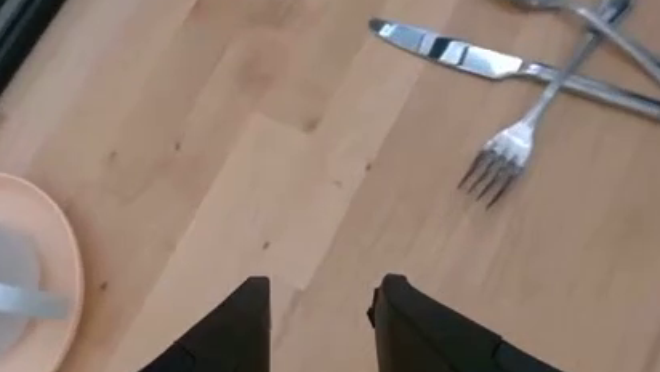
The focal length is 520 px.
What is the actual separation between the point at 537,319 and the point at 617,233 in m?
0.07

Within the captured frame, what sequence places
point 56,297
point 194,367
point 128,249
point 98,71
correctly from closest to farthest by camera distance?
point 194,367
point 56,297
point 128,249
point 98,71

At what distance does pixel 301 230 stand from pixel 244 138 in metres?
0.08

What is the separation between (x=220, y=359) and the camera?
0.219ft

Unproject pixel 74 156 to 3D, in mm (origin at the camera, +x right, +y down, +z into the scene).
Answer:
(-193, -23, 374)

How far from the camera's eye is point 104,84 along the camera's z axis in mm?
393

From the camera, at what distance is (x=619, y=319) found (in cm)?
30.5

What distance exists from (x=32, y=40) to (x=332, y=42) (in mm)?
248

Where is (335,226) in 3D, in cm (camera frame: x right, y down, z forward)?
(0.3, 2.7, 33.8)

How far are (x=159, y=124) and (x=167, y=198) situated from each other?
0.193 feet

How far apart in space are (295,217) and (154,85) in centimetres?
15.4

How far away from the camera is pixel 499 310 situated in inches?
12.28

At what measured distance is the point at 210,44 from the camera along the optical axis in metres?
0.40

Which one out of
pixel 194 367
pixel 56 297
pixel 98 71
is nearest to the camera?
pixel 194 367

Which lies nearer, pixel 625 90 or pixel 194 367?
pixel 194 367

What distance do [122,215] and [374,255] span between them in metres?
0.18

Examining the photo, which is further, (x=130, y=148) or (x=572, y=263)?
(x=130, y=148)

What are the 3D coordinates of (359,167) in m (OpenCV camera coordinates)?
(0.019, -0.012, 0.350)

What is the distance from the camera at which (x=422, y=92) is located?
1.196 feet

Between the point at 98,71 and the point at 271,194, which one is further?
the point at 98,71

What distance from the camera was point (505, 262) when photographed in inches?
12.64

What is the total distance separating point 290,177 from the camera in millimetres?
353

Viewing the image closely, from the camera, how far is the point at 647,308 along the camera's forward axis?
0.30 meters
